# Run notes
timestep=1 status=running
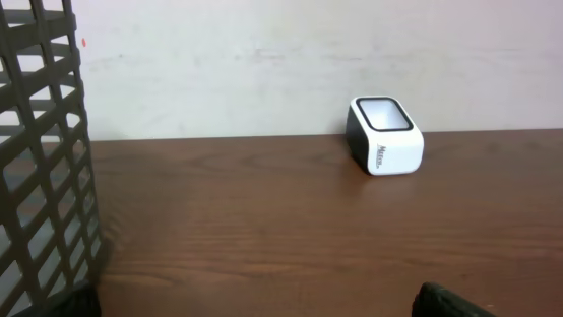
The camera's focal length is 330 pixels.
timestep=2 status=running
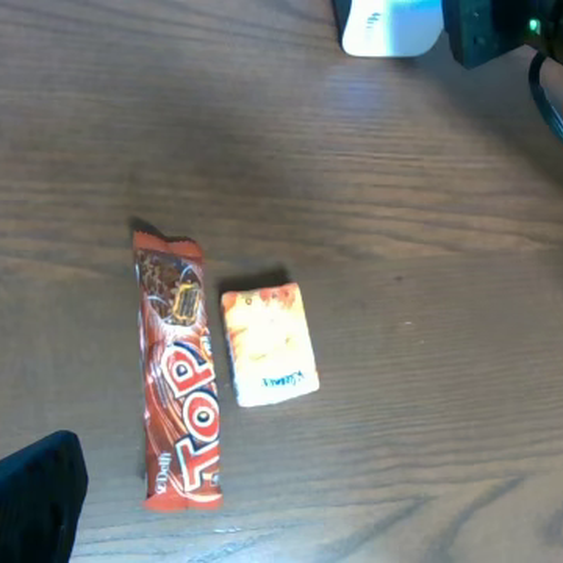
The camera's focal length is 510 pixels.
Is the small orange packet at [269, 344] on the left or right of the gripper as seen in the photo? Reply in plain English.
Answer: Left for the small orange packet at [269, 344].
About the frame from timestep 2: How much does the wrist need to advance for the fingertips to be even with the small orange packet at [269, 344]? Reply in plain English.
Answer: Roughly 21.1 cm ahead of the tips.
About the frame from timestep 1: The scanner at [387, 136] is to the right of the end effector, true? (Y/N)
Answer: Y
